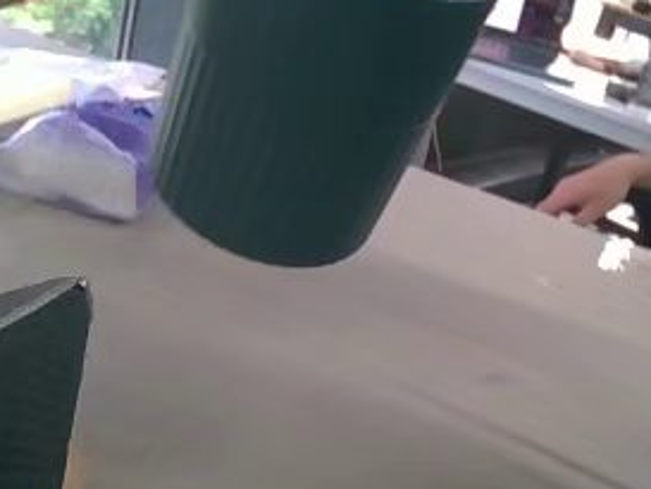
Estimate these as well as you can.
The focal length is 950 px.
what is distance of the point at (521, 440) to the camera
Measure in m.
=> Approximately 0.43 m.
Depth to the point at (594, 349), please. Measure in m.
=> Approximately 0.53 m.
Work out how far the point at (287, 430) is from the camera's viewpoint. Measure in m.
=> Approximately 0.39 m.
Distance of the point at (315, 94) from the lens in m?
=> Approximately 0.26 m.
How far from the camera would you say the point at (98, 463) is in m?
=> Approximately 0.34 m.
